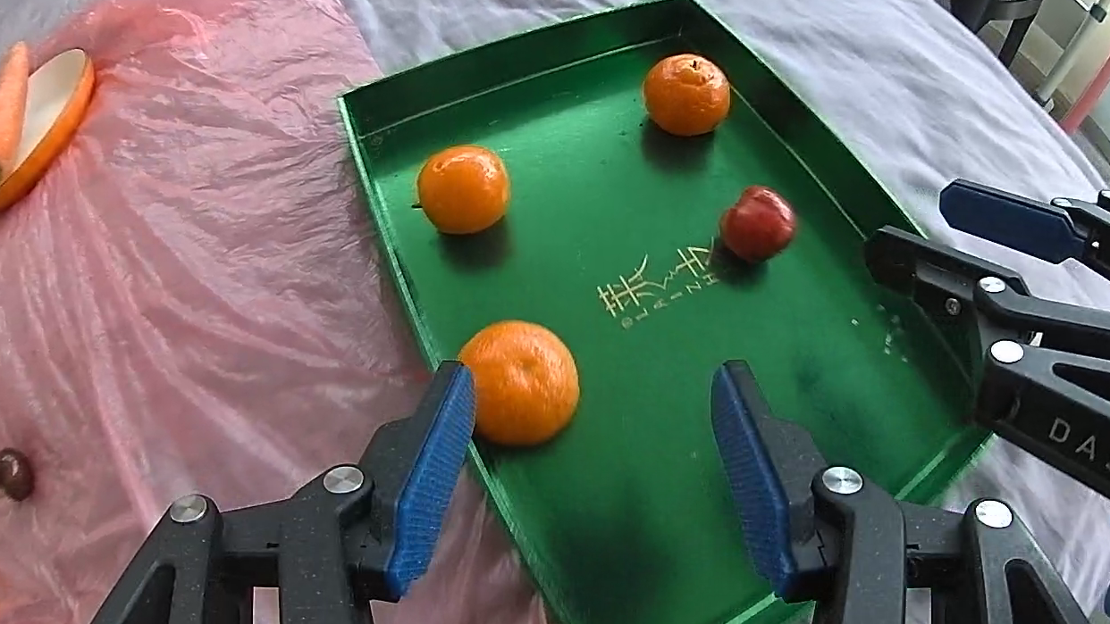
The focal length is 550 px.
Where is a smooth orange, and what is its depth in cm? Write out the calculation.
Position in the image: (523, 369)
Edges: (507, 321), (536, 442)
Size in the image = sqrt((536 - 507)^2 + (442 - 321)^2) = 124 px
True size: about 4.4 cm
Distance = focal length * true size / size in the image = 550 * 4.4 / 124 = 19.5 cm
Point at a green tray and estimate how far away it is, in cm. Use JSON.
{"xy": [622, 521], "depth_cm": 18.4}
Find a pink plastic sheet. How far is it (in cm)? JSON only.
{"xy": [180, 316], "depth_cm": 20.0}
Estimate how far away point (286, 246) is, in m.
0.231
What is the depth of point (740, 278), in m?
0.243
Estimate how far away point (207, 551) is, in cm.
5.4
